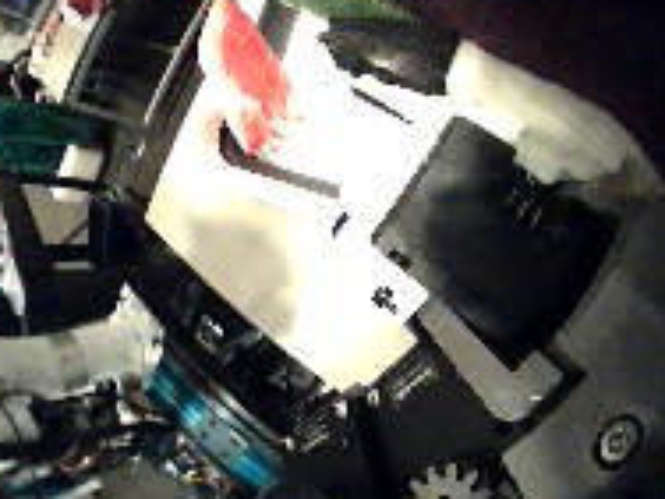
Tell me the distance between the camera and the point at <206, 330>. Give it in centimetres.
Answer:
That's 42.3 cm.
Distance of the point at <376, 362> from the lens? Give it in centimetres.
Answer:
Looks like 35.5 cm.
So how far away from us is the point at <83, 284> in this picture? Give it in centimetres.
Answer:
Close to 46.9 cm.
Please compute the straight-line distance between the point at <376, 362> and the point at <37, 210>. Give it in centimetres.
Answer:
About 385.3 cm apart.
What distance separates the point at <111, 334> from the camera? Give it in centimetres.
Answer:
The camera is 35.0 cm from the point at <111, 334>.
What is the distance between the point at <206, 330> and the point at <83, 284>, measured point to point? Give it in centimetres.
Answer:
roughly 37.6 cm
